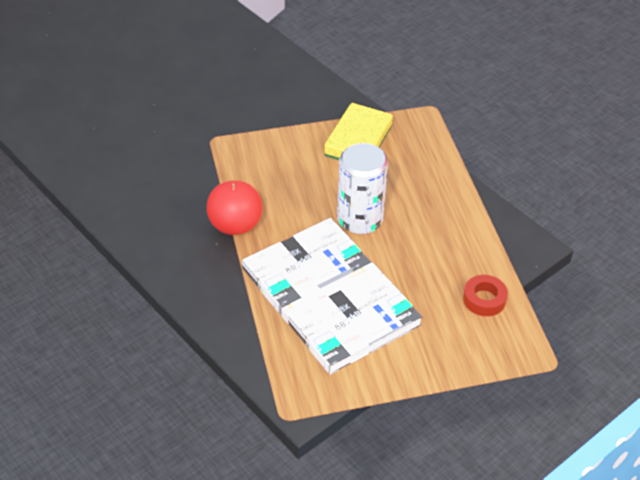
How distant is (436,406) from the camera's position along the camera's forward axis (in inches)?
95.72

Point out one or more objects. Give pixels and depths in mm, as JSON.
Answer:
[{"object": "sponge", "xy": [358, 130], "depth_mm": 1699}, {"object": "book", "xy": [331, 295], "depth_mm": 1483}]

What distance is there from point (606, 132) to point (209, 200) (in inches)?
70.77

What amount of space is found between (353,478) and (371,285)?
0.919 m

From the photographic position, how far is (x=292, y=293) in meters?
1.484

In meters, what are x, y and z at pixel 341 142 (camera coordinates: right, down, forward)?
(0.033, -0.148, 1.679)

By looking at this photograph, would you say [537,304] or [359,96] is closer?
[359,96]

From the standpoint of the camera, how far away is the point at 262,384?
140.4 cm

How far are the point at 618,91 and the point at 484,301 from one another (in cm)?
188.7

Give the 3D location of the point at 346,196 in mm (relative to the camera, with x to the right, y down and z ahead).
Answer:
(37, -60, 1536)

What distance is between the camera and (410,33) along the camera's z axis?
3.351m

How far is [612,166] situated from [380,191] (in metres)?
1.601

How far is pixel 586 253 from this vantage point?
2.749 metres

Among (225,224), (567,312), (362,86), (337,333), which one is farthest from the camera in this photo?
(362,86)

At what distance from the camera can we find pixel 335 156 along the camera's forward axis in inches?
66.36

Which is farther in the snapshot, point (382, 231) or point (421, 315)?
point (382, 231)

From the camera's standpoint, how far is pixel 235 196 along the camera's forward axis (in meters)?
1.532

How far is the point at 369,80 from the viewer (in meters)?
3.195
